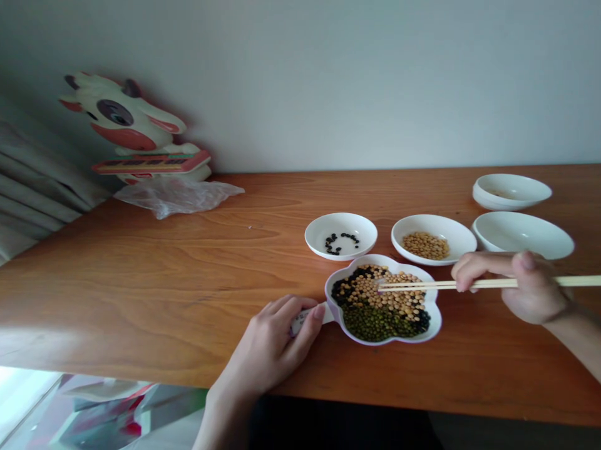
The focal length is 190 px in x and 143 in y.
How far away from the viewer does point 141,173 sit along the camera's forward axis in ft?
1.858

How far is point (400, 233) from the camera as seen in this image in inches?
12.48

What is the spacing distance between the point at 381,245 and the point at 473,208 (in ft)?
0.805

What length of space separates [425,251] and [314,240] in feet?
0.611

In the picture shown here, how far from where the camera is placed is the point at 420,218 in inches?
11.79

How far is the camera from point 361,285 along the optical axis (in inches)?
10.92

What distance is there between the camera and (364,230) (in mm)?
320

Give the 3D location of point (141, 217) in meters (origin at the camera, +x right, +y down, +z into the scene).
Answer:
(-0.398, -0.025, 0.562)

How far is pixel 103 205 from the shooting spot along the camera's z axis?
0.647 meters

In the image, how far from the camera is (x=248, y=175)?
0.639 m

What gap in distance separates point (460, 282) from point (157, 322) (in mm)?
403

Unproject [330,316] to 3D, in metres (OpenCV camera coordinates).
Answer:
(0.037, 0.146, 0.228)

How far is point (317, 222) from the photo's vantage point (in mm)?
337

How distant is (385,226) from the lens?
366mm

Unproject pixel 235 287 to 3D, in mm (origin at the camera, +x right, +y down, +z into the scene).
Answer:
(-100, 134, 330)

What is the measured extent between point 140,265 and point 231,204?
23.7cm

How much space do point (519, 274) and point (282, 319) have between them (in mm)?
227

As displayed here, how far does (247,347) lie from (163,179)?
22.21 inches
